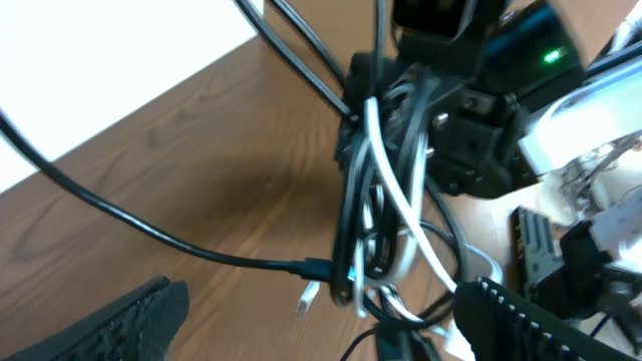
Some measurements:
[request] how far apart the surface at (477,151) and the surface at (321,177)
Use a full sentence.
[reply] A string stretched from the surface at (477,151) to the surface at (321,177) would measure 40.9 cm.
[request] From where the camera is, is the surface at (434,37) the more distant one compared to the surface at (282,238)?
[reply] No
[request] What depth would a depth sensor at the camera report for the surface at (268,302)? Use a full sentence.
[reply] The surface at (268,302) lies at roughly 41.8 cm from the camera.
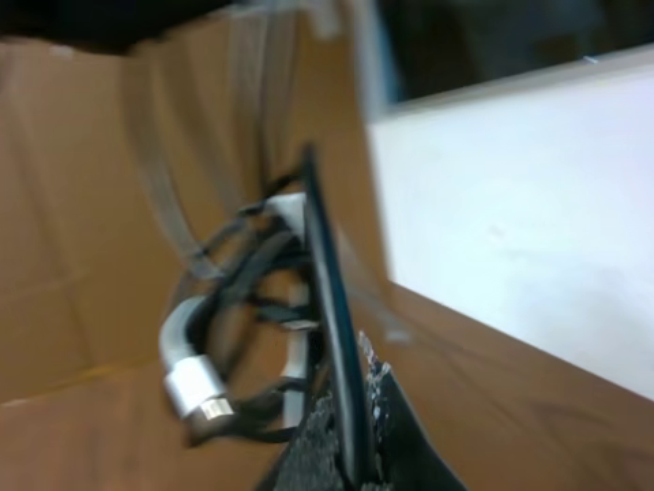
[request] how far apart the surface at (594,97) and the surface at (4,378)
Use a full sentence.
[reply] A string stretched from the surface at (594,97) to the surface at (4,378) would measure 96.1 cm.
[request] From where the camera is, is the surface at (551,352) the more distant one compared to the surface at (579,119)?
[reply] Yes
[request] What depth would a depth sensor at the camera report for the surface at (4,378)? Use a full sentence.
[reply] The surface at (4,378) lies at roughly 76.3 cm from the camera.
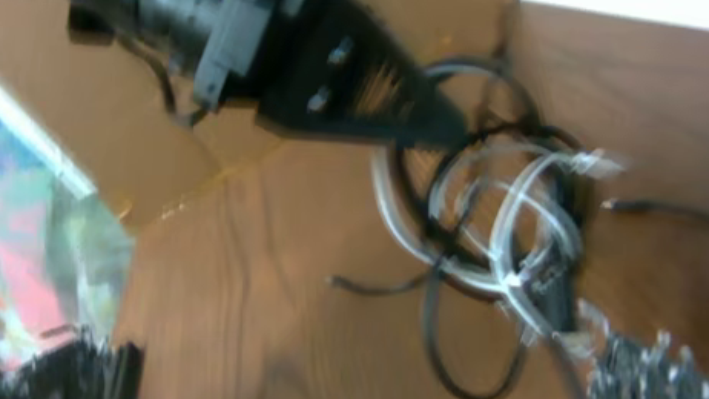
[request] how far apart the surface at (257,280) and the surface at (657,211)
Use a full sentence.
[reply] A string stretched from the surface at (257,280) to the surface at (657,211) would measure 41.3 cm.
[request] From where the camera is, is the surface at (181,195) the more distant one compared to the surface at (657,211)?
[reply] Yes
[request] What depth would a depth sensor at the camera report for the surface at (568,252)? Use a full sentence.
[reply] The surface at (568,252) lies at roughly 21.9 cm from the camera.
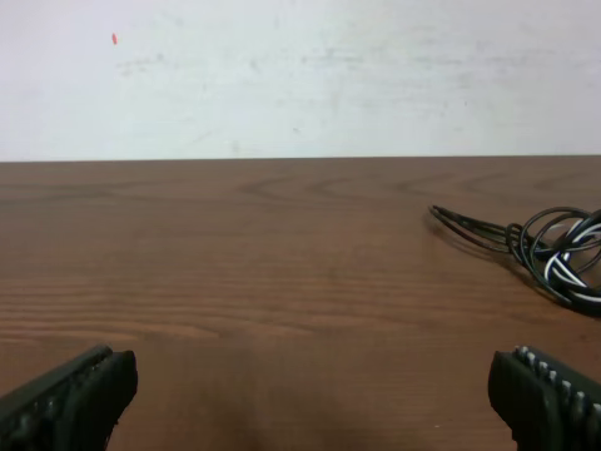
[request] how far apart the surface at (226,388) and the surface at (304,302)
Use a full sentence.
[reply] A string stretched from the surface at (226,388) to the surface at (304,302) would measure 10.2 cm.
[request] From where the camera is, is the surface at (256,165) the more distant one compared to the surface at (226,388)?
[reply] Yes
[request] What depth would a depth sensor at the camera report for the surface at (304,302)? Use a full sentence.
[reply] The surface at (304,302) lies at roughly 35.4 cm from the camera.
